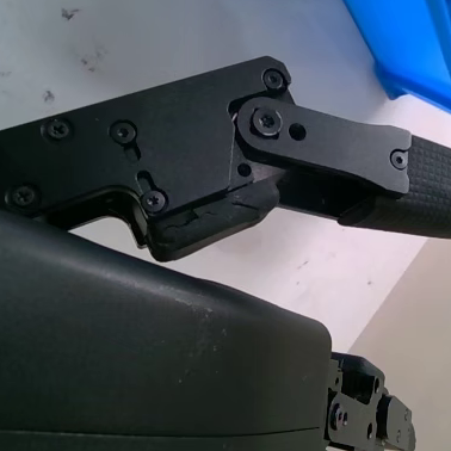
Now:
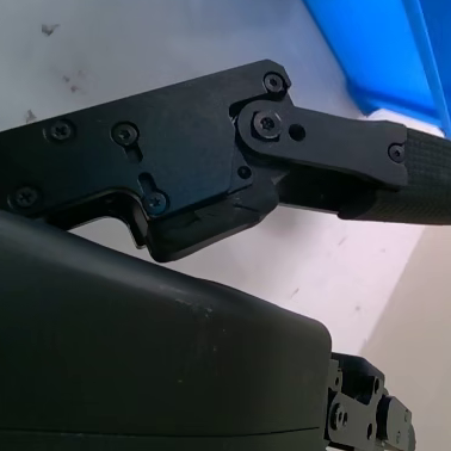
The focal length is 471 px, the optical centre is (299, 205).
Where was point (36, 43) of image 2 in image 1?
[55, 27]
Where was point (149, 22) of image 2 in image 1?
[170, 5]
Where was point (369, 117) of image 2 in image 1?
[396, 99]
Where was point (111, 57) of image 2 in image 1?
[129, 40]
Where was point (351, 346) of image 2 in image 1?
[358, 317]
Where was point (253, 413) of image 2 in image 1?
on the gripper
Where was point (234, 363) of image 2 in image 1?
on the gripper
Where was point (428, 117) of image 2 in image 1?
out of view
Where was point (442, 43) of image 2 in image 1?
out of view
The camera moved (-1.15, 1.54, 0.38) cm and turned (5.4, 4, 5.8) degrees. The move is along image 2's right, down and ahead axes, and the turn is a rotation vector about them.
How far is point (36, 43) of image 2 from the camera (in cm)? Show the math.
In image 1: (55, 27)
Lens distortion: small
With the camera's turn undone = (55, 27) rotated by (-5.4, -4, -5.8) degrees = (5, 97)
Shift in y = 97 - 43 = 54 px
Pixels from centre = 97 - 205 = -108 px
Depth = (focal length * move down - pixels from centre * move ahead) / shift = (471 * 1.54 - (-108) * 0.38) / 54 = (725.34 - (-41.04)) / 54 = 766.38 / 54 = 14.2 cm
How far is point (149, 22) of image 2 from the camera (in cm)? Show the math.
In image 1: (170, 5)
Lens distortion: small
With the camera's turn undone = (170, 5) rotated by (-5.4, -4, -5.8) degrees = (122, 67)
Shift in y = 67 - 22 = 45 px
Pixels from centre = 67 - 205 = -138 px
Depth = (focal length * move down - pixels from centre * move ahead) / shift = (471 * 1.54 - (-138) * 0.38) / 45 = (725.34 - (-52.44)) / 45 = 777.78 / 45 = 17.3 cm
